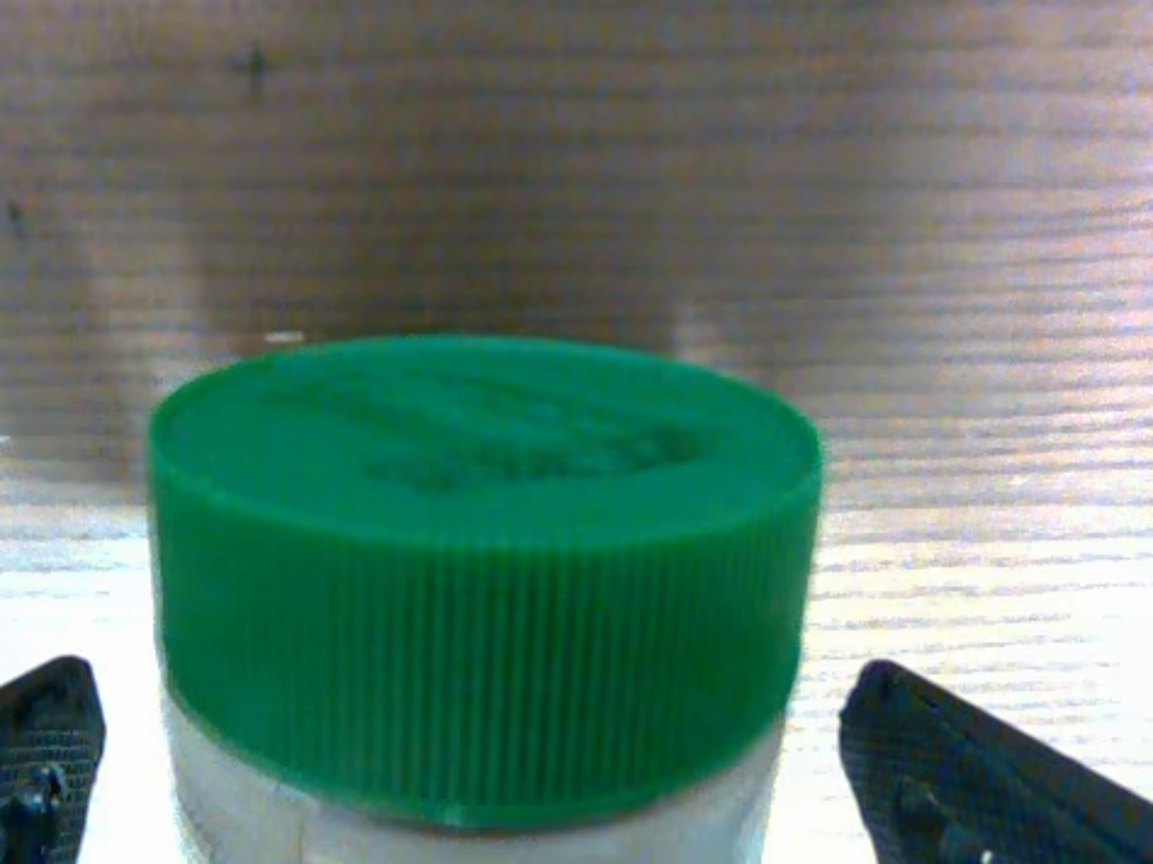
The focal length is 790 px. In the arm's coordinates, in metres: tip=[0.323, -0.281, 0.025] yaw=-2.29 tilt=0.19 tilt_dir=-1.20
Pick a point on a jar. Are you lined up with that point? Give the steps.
Jar: at (521, 692)
Spot straight below the gripper: (458, 706)
Offset right in the image: about 0.004 m
Offset up in the image: about 0.017 m
Image right, in the arm's axes = (cos(yaw), sin(yaw)) = (cos(-2.29), sin(-2.29)) = (-0.659, -0.752)
Image up, in the arm's axes = (-sin(yaw), cos(yaw)) = (0.752, -0.659)
Move = offset right * image right + offset up * image up = 0.004 * (-0.659, -0.752) + 0.017 * (0.752, -0.659) = (0.010, -0.014) m
Goal = tip + move = (0.323, -0.281) + (0.010, -0.014) = (0.333, -0.295) m
Distance to move = sqrt(0.010^2 + (-0.014)^2) = 0.017 m
Lined up (within 0.02 m)? 0.017 < 0.02, so yes
